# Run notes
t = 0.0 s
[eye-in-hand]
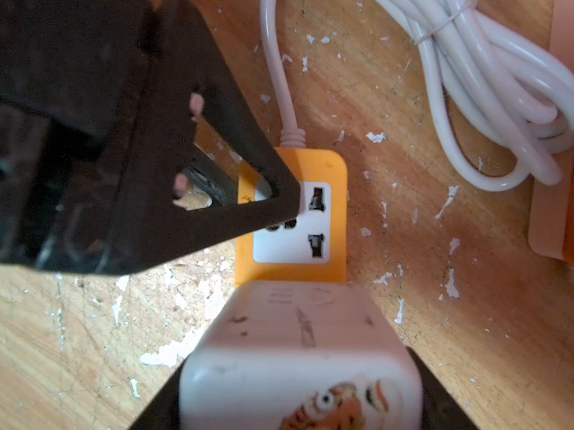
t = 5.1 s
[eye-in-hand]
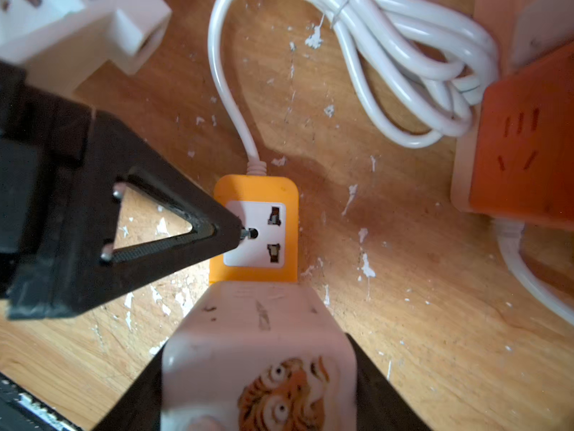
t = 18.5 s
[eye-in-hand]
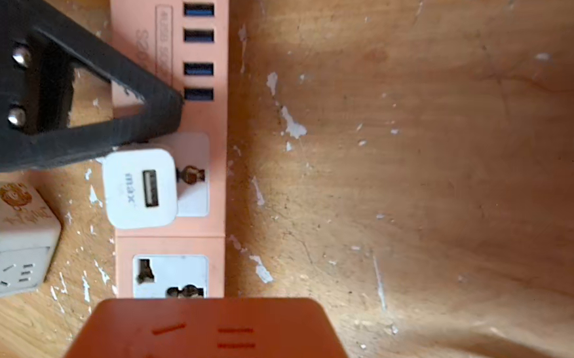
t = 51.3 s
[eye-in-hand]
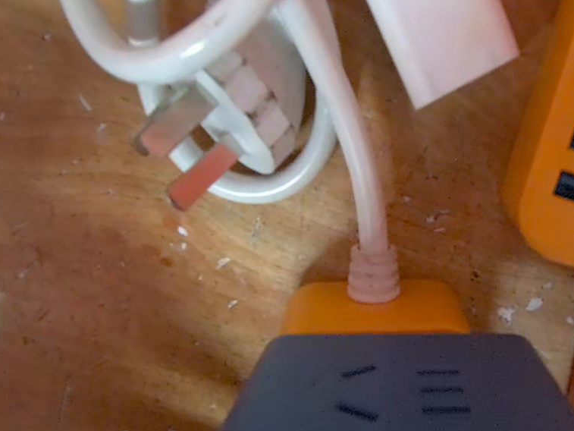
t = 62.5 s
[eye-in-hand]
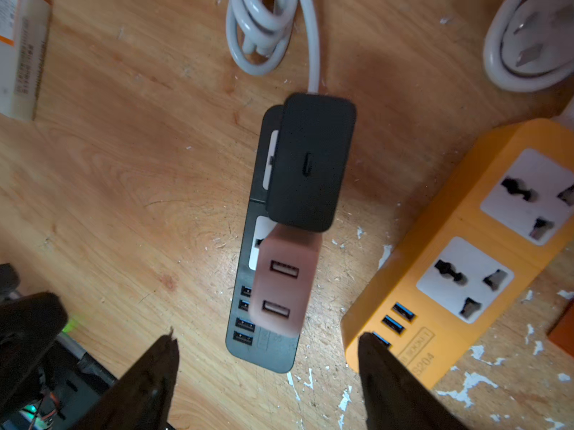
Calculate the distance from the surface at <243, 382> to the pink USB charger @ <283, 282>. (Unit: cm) around 14.6 centimetres
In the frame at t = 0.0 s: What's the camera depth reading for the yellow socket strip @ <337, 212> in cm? around 13.0 centimetres
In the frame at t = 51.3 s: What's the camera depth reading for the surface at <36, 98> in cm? around 16.6 centimetres
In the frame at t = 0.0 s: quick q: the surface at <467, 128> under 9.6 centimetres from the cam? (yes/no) no
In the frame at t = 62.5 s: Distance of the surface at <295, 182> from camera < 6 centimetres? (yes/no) no
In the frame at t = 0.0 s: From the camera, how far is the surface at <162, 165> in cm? around 6.7 centimetres
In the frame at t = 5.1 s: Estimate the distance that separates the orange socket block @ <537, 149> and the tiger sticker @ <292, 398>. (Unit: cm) around 11.9 centimetres
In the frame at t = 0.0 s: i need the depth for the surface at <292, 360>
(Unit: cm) around 6.8 centimetres
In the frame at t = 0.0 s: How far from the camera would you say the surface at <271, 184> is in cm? around 11.4 centimetres
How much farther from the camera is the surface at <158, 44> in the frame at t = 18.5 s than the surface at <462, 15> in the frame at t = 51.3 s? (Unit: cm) 8.6 centimetres
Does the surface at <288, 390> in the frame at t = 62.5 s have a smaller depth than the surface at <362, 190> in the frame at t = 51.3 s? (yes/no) no
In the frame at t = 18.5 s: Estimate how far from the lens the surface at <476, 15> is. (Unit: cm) around 17.3 centimetres
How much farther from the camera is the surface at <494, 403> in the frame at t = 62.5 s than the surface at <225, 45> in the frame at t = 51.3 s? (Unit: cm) 7.1 centimetres
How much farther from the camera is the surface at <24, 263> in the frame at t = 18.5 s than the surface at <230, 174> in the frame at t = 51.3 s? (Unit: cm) 12.9 centimetres
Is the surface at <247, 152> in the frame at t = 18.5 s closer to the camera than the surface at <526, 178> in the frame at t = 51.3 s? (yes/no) no
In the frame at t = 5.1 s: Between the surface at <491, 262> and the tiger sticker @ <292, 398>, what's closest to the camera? the tiger sticker @ <292, 398>
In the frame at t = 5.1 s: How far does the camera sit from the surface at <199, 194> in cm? around 11.1 centimetres
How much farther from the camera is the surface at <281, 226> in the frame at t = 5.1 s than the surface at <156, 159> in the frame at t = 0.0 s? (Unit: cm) 6.5 centimetres
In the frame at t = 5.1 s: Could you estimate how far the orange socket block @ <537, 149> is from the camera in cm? around 10.1 centimetres
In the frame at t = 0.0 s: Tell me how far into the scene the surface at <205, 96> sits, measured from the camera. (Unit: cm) around 8.4 centimetres
